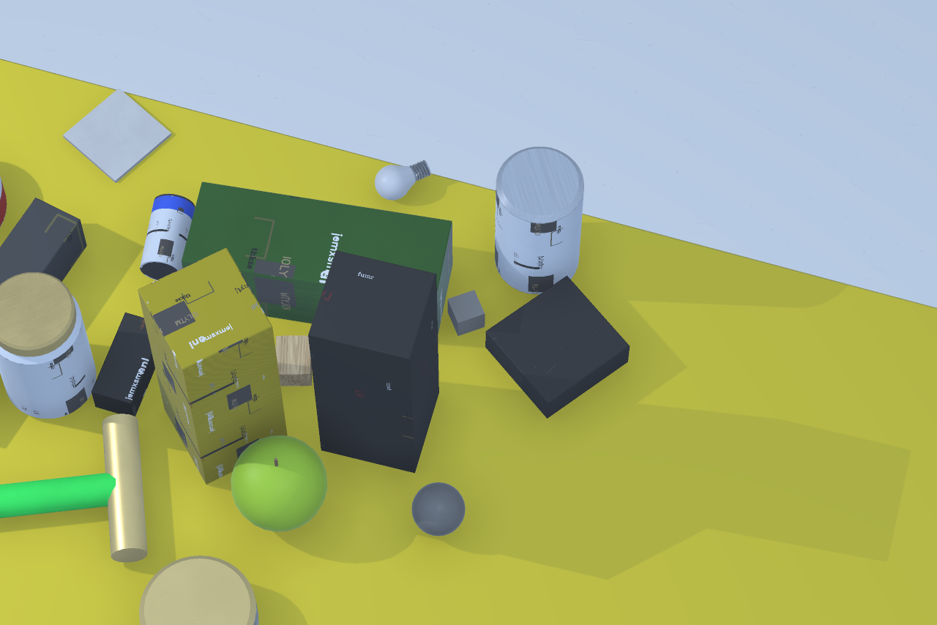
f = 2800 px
The box near 125,369 has a depth from the camera of 2.12m.
Relative to the camera, the can near 538,219 sits at a depth of 2.08m.
Seen from the camera, the ball near 438,509 lies at a depth of 2.06m.
The spot at 526,292 appears at a camera distance of 2.18m.
The distance from the camera to the spot at 474,432 is 2.13m.
